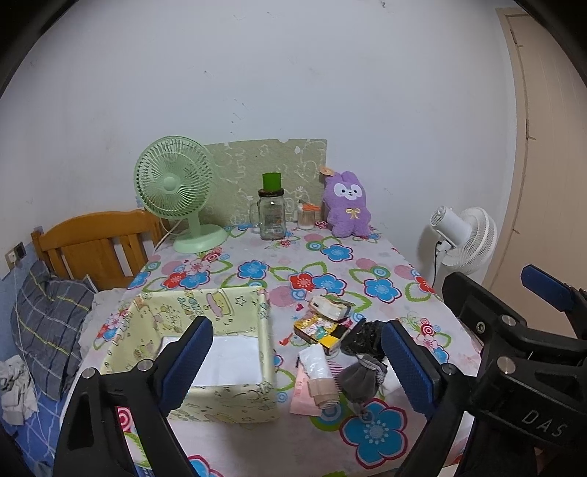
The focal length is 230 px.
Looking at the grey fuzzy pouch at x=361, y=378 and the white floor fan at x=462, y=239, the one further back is the white floor fan.
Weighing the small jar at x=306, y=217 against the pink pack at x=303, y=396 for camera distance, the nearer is the pink pack.
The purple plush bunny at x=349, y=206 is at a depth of 647 mm.
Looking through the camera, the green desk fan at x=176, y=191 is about 462 mm away.
